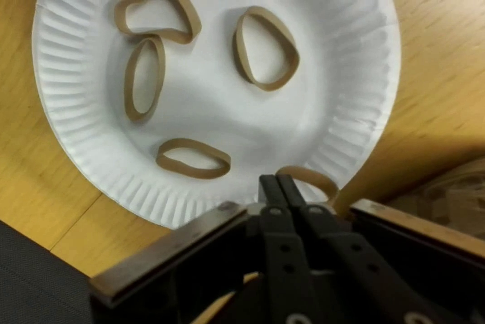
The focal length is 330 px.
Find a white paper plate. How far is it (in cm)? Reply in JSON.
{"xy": [67, 72], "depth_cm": 21.9}
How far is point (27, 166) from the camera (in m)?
0.274
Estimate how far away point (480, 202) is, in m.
0.172
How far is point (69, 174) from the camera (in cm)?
27.3
